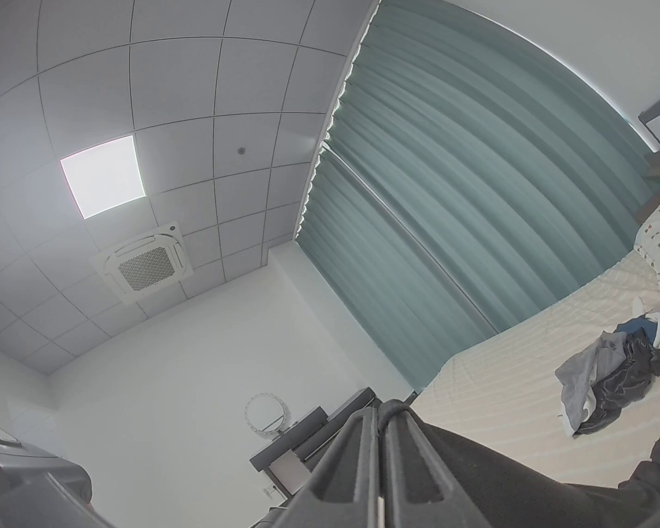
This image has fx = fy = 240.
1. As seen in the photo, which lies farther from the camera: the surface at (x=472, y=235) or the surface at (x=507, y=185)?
The surface at (x=472, y=235).
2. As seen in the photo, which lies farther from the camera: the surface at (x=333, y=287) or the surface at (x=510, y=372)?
The surface at (x=333, y=287).
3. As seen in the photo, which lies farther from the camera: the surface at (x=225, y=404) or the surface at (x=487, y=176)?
The surface at (x=225, y=404).
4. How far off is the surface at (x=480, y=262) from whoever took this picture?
About 165 centimeters.
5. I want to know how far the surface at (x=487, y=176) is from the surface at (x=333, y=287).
About 249 centimeters.
